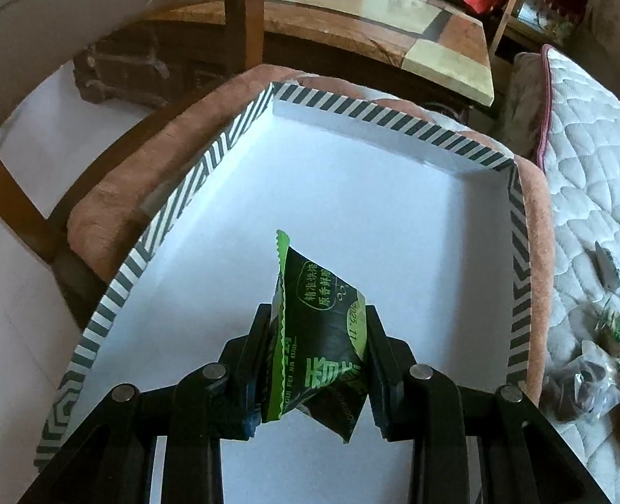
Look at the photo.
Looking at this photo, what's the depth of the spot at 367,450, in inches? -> 5.4 in
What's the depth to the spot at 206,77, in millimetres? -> 634 mm
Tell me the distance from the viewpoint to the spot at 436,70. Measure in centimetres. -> 39.9 cm
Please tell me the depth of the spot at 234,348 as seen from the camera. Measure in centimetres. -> 8.9 cm
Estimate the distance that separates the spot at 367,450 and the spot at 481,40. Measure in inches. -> 36.5 in
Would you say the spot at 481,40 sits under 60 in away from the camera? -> yes
